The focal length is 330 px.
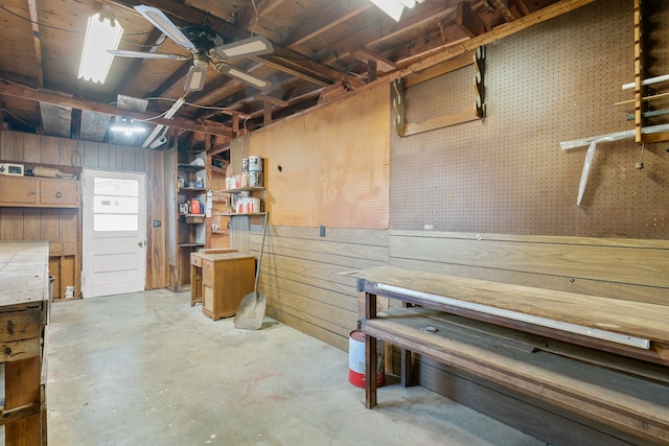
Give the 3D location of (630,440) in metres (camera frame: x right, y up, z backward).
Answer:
(1.39, -1.02, -1.55)

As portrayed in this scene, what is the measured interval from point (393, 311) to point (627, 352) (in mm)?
1271

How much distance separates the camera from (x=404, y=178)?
102 inches

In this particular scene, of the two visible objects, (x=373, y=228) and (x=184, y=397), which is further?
(x=373, y=228)

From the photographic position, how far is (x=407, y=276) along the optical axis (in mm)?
2150

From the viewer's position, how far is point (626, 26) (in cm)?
160

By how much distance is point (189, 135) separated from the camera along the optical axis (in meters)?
5.93

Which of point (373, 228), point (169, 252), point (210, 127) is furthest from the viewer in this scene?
point (169, 252)

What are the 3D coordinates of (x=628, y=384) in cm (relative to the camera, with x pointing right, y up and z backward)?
(114, -63, -128)

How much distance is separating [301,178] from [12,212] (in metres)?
4.43

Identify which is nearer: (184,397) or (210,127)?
(184,397)

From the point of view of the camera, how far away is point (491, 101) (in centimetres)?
208

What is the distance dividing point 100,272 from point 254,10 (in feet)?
16.2

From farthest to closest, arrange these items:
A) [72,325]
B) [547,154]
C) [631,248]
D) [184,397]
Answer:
[72,325] → [184,397] → [547,154] → [631,248]

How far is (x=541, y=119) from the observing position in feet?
6.15

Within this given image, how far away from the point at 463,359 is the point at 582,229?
931 mm

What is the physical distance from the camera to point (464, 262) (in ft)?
7.12

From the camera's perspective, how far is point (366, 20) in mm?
2668

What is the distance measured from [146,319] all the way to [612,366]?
446cm

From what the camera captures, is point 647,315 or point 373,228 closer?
point 647,315

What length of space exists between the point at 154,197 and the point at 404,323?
541 cm

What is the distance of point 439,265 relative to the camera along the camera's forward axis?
2.30 metres

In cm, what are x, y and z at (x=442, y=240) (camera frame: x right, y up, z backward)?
(76, -12, -230)
